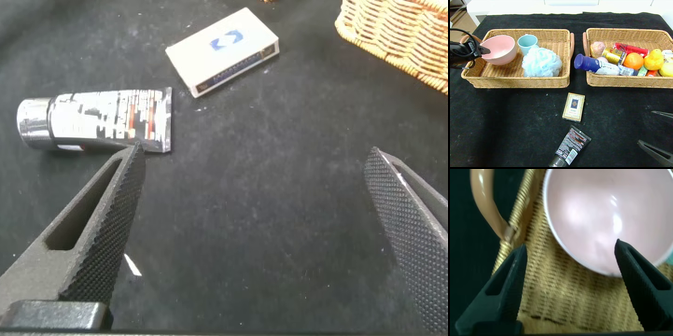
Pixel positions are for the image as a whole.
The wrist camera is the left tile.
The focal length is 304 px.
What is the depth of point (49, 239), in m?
0.08
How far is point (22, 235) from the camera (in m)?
0.26
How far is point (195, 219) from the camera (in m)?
0.23
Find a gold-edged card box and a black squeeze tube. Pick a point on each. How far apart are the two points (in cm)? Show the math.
Gold-edged card box: at (221, 51), depth ≈ 28.9 cm
Black squeeze tube: at (95, 121), depth ≈ 26.1 cm
Difference across the image ≈ 13.0 cm
Depth difference = 28.9 − 26.1 = 2.8 cm
Distance = √(difference across the image² + depth difference²) = √(13.0² + 2.8²) = 13.3 cm
